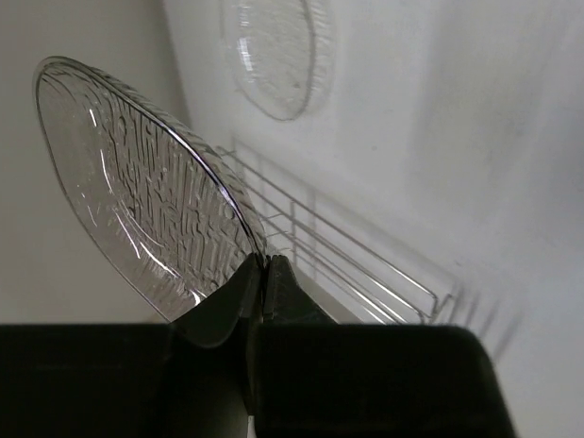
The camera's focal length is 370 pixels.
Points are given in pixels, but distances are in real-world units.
Q: How much distance lies between the point at (x=332, y=28) and the point at (x=487, y=322), point to point? Answer in a sentence.
A: The vector from the point at (x=332, y=28) to the point at (x=487, y=322) has a length of 281 mm.
Q: Estimate how far from the lens the point at (x=524, y=61) is. Answer in a sentence.
A: The point at (x=524, y=61) is at a depth of 210 mm.
Q: Need the closer of the point at (x=442, y=178) and the point at (x=146, y=250) to the camera. Answer in a sentence.
A: Out of the point at (x=442, y=178) and the point at (x=146, y=250), closest to the camera is the point at (x=146, y=250).
Q: dist the point at (x=442, y=178) to the point at (x=51, y=64)? Answer in a sentence.
A: Between the point at (x=442, y=178) and the point at (x=51, y=64), the distance is 259 mm.
